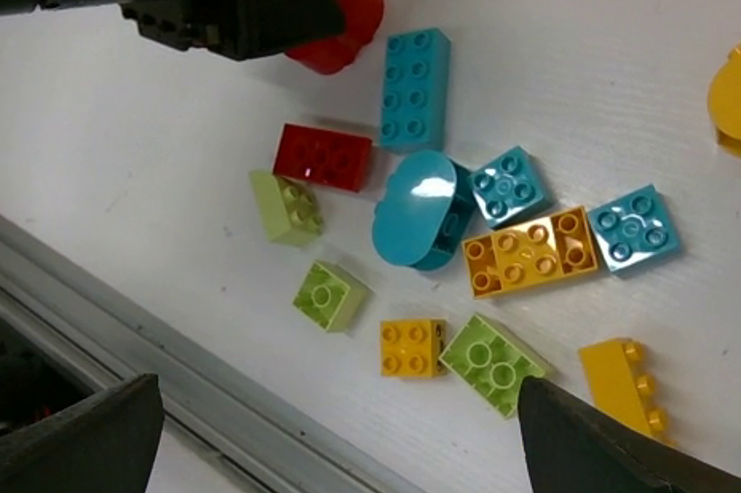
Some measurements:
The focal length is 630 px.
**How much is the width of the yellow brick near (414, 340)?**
3.4 cm

